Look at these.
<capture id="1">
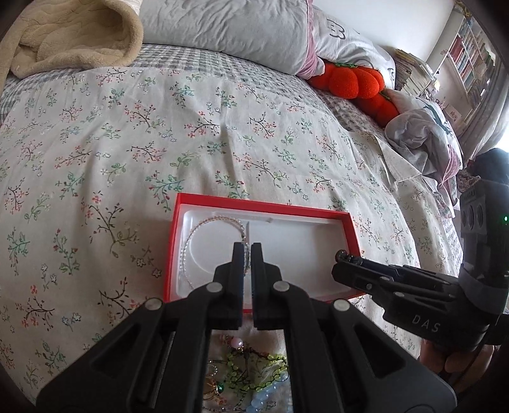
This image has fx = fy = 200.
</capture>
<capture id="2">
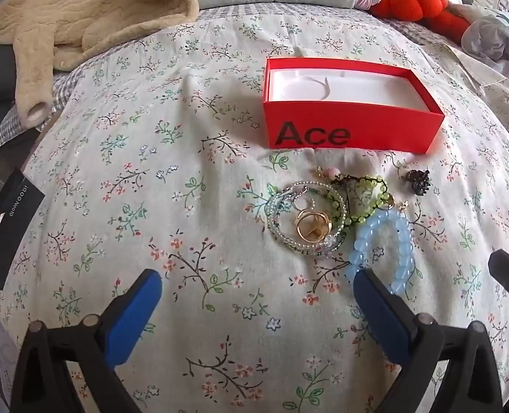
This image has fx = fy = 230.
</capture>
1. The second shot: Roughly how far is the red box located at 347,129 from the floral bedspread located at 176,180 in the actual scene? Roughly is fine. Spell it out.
seven inches
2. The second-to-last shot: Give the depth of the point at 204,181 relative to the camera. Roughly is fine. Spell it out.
nine inches
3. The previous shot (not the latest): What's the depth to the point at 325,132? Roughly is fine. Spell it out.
sixteen inches
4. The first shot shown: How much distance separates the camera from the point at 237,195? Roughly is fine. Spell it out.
nine inches
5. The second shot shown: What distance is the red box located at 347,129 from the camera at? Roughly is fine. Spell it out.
seven inches
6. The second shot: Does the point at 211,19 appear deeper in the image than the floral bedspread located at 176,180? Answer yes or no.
yes
